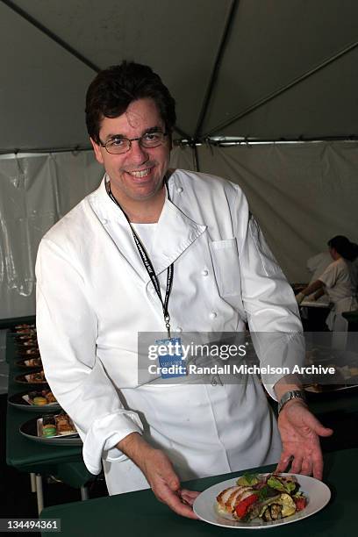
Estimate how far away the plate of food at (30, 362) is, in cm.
364.6
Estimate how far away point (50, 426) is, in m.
2.218
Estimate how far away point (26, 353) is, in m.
4.004
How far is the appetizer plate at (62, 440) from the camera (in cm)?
213.3
